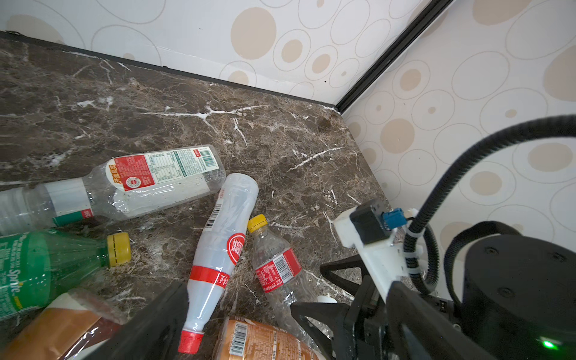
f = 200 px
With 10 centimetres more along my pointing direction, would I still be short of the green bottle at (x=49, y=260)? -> no
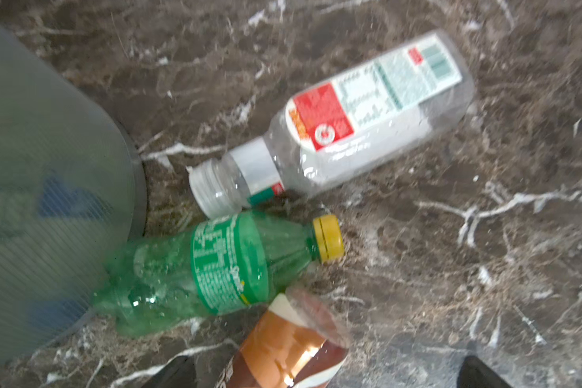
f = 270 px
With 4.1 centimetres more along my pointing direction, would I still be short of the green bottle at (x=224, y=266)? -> yes
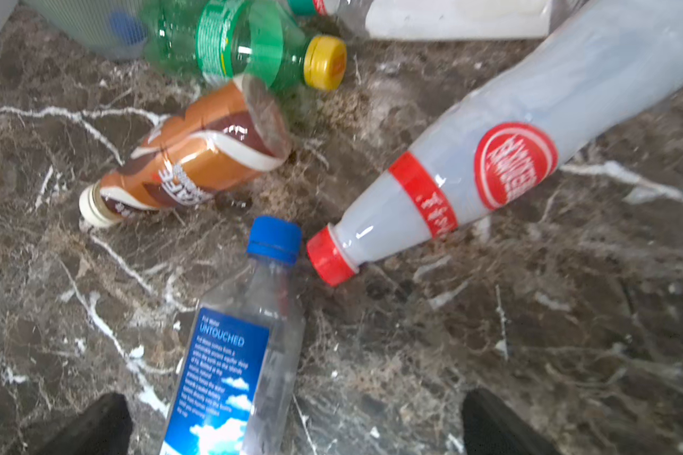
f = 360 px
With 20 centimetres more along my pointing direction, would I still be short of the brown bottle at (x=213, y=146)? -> no
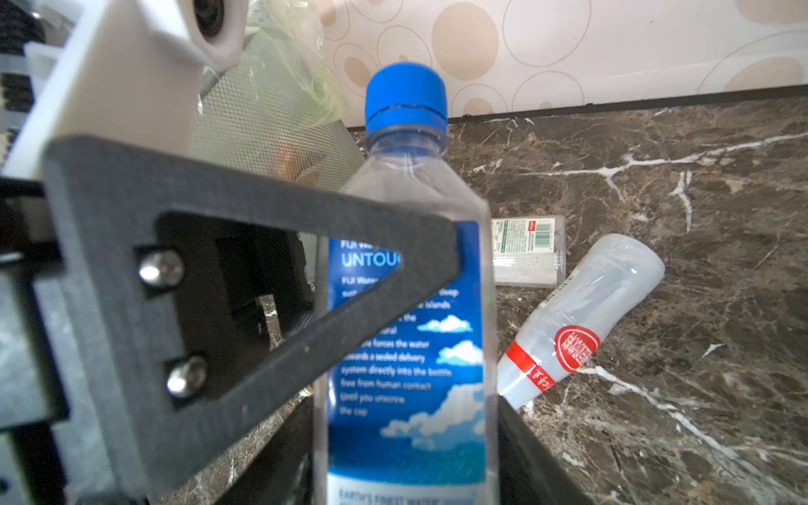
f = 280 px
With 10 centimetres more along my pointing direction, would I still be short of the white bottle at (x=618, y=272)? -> yes
